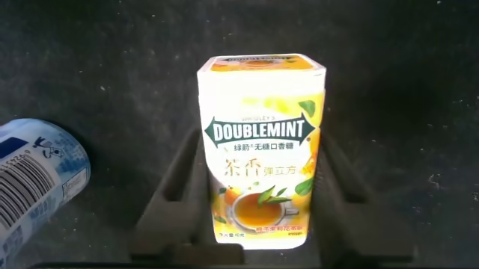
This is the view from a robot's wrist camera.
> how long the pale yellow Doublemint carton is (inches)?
~3.5 inches
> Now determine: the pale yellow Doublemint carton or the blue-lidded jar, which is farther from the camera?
the blue-lidded jar
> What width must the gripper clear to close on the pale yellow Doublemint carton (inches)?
~1.8 inches
